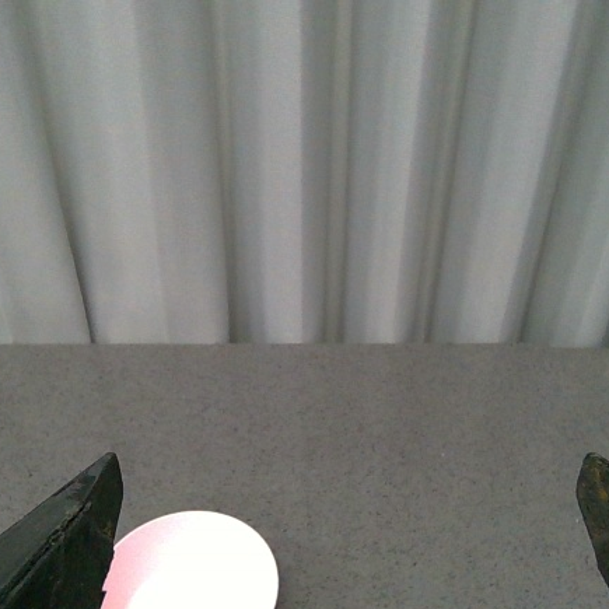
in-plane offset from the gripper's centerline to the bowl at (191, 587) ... 83 mm to the left; 288 mm down
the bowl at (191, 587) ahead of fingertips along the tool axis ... 185 mm
